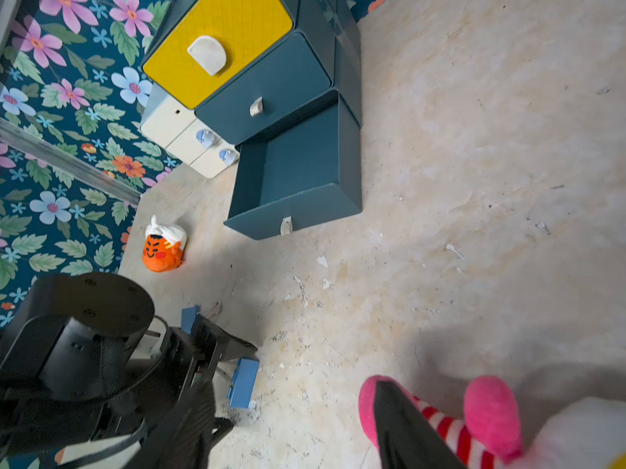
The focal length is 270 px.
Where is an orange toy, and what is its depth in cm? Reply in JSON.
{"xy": [166, 239], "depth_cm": 53.3}
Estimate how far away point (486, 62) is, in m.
0.298
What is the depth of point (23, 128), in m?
0.718
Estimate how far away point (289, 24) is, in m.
0.273
